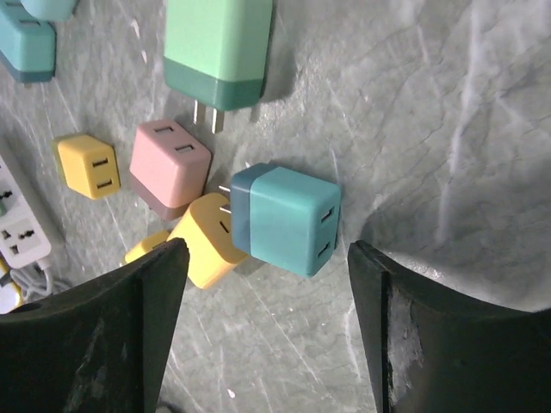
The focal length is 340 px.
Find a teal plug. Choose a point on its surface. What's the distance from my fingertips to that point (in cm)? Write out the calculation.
Where the fingertips would meet: at (274, 242), depth ≈ 14.9 cm
Teal plug: at (286, 210), depth ≈ 13.9 cm
Forward = object depth - fingertip depth = 13.9 - 14.9 = -1.0 cm
Right of the fingertips ≈ 0.5 cm
Down from the fingertips ≈ -1.4 cm
Distance = sqrt(forward^2 + right^2 + down^2) = sqrt((-1.0)^2 + 0.5^2 + (-1.4)^2) = 1.8 cm
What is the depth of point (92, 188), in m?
0.252
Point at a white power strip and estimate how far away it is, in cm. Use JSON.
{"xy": [29, 237], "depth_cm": 38.2}
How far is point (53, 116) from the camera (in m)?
0.300
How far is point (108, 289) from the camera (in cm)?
8.8
